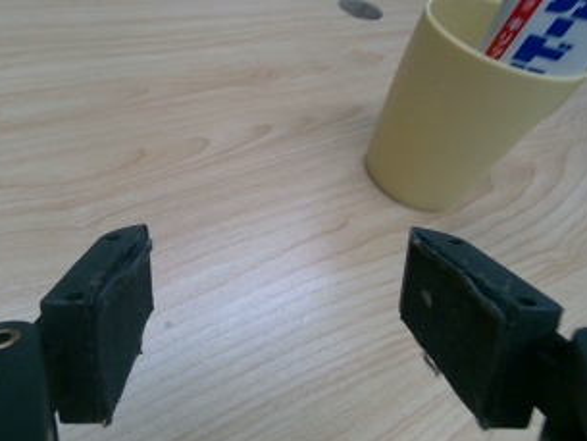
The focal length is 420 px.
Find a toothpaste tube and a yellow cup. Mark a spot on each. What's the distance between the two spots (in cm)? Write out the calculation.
Toothpaste tube: at (549, 35), depth ≈ 18.6 cm
Yellow cup: at (466, 103), depth ≈ 20.5 cm
Gap in the image plane ≈ 3.6 cm
Depth gap = 20.5 − 18.6 = 1.9 cm
Straight-line distance = √(gap in the image plane² + depth gap²) = √(3.6² + 1.9²) = 4.1 cm
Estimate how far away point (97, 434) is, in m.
0.160
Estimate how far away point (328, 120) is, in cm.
31.3
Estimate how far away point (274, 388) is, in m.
0.183
